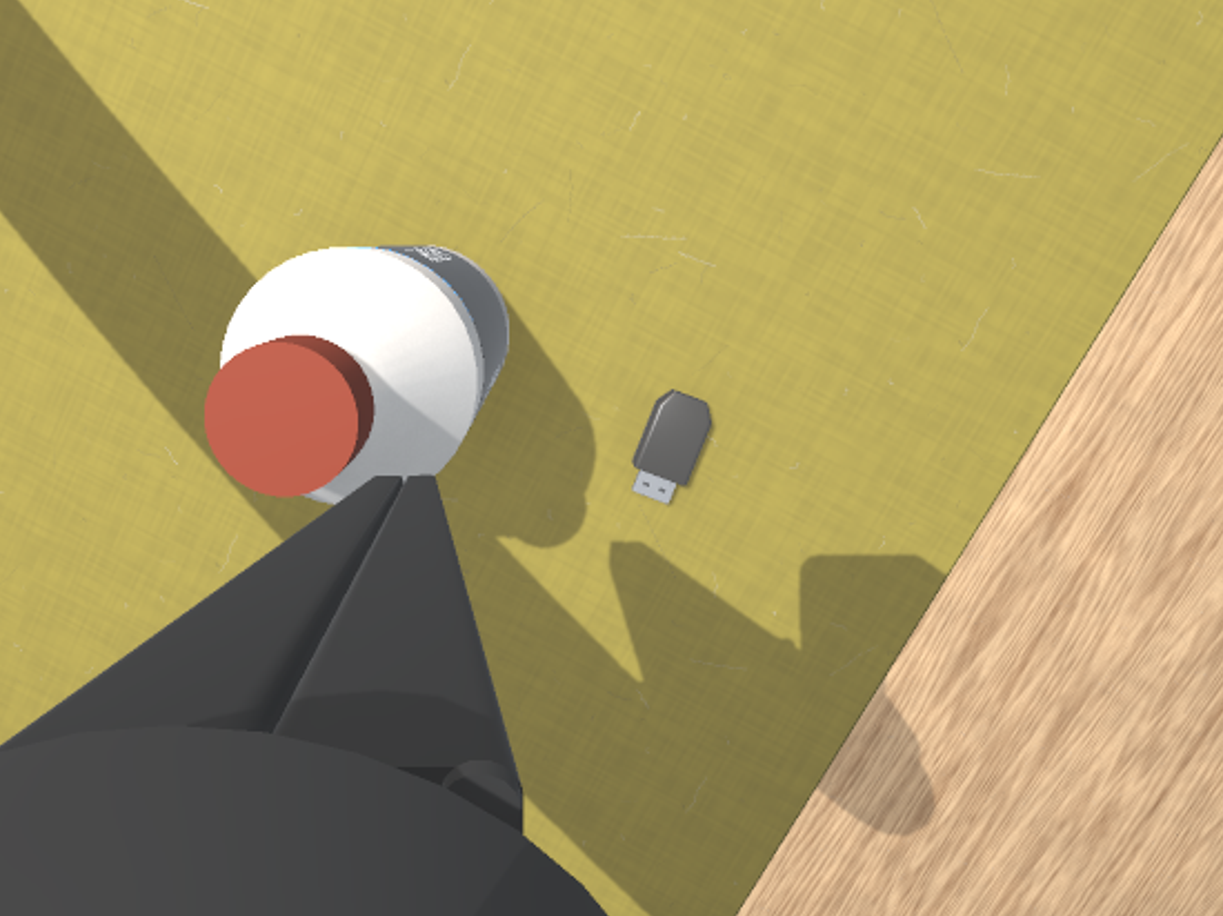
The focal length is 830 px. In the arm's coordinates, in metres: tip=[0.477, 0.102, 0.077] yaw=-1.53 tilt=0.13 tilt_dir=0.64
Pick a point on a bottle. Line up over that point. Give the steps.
Bottle: pixel (325, 399)
Going straight down, the gripper lands at: (446, 436)
Gap right in the image ≈ -0.017 m
Gap up in the image ≈ 0.017 m
Image right, in the arm's axes = (cos(yaw), sin(yaw)) = (cos(-1.53), sin(-1.53)) = (0.041, -0.999)
Image up, in the arm's axes = (-sin(yaw), cos(yaw)) = (0.999, 0.041)
Move = gap right × image right + gap up × image up = -0.017 × (0.041, -0.999) + 0.017 × (0.999, 0.041) = (0.016, 0.018) m
Goal = tip + move = (0.477, 0.102) + (0.016, 0.018) = (0.493, 0.120) m
Length of the move = √(0.016² + 0.018²) = 0.024 m
Lined up before moving (within 0.02 m)? 0.024 ≥ 0.02, so no
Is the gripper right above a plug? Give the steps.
Plug: pixel (670, 445)
Going straight down, the gripper lands at: (446, 436)
Gap right in the image ≈ 0.065 m
Gap up in the image ≈ -0.028 m
Image right, in the arm's axes = (cos(yaw), sin(yaw)) = (cos(-1.53), sin(-1.53)) = (0.041, -0.999)
Image up, in the arm's axes = (-sin(yaw), cos(yaw)) = (0.999, 0.041)
Move = gap right × image right + gap up × image up = 0.065 × (0.041, -0.999) + (-0.028) × (0.999, 0.041) = (-0.025, -0.066) m
Goal = tip + move = (0.477, 0.102) + (-0.025, -0.066) = (0.452, 0.036) m
Length of the move = √((-0.025)² + (-0.066)²) = 0.071 m
Lined up (within 0.02 m)? 0.071 ≥ 0.02, so no
